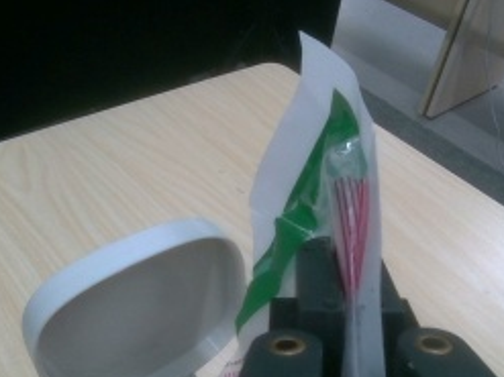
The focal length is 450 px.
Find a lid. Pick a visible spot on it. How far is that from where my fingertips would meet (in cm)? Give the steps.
Where the fingertips would meet: pixel (326, 268), depth: about 11.2 cm
Lid: pixel (127, 325), depth: about 14.6 cm
Ahead = object depth - fingertip depth = 14.6 - 11.2 = 3.4 cm
Right of the fingertips: about -6.3 cm
Down from the fingertips: about 2.1 cm
Total distance = sqrt(ahead^2 + right^2 + down^2) = sqrt(3.4^2 + (-6.3)^2 + 2.1^2) = 7.5 cm
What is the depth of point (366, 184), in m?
0.093
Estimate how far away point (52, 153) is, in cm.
42.1
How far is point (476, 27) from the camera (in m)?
1.555
